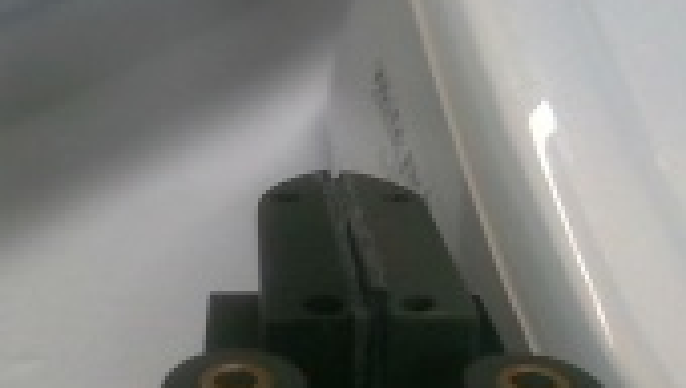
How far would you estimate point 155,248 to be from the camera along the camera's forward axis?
0.441ft

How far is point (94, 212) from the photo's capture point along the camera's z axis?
13.5 cm

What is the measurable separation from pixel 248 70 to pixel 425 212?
0.058m

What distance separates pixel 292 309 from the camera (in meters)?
0.086

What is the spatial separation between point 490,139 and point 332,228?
2.1cm

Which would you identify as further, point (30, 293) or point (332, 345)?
point (30, 293)

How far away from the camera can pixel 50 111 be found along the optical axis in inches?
5.66

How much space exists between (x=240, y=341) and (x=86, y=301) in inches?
1.81

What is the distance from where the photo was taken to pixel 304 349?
8.4cm

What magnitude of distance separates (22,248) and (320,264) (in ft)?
0.189

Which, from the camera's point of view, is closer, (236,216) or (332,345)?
(332,345)

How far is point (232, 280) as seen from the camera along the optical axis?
135 millimetres

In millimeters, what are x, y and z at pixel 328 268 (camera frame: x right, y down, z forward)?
(-2, 8, 94)

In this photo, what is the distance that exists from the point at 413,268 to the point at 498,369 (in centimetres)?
1.7

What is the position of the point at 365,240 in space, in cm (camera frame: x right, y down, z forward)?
(0.2, 0.5, 10.1)

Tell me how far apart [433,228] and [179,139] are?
0.057 m

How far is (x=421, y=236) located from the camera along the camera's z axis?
102 millimetres

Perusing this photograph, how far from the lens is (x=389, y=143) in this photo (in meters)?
0.130

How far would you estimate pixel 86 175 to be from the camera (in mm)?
139

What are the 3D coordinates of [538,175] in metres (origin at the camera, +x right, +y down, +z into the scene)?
(0.022, -0.002, 0.104)
